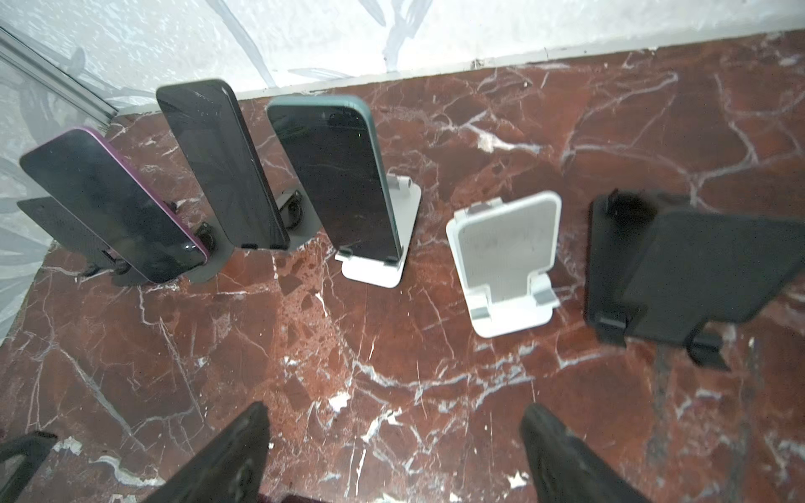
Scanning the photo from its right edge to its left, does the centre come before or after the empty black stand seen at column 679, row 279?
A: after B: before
A
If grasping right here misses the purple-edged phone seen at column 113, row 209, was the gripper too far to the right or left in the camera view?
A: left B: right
B
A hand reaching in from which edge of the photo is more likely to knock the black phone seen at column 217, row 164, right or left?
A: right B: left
B
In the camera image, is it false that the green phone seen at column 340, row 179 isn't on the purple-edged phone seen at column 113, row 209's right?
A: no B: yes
B
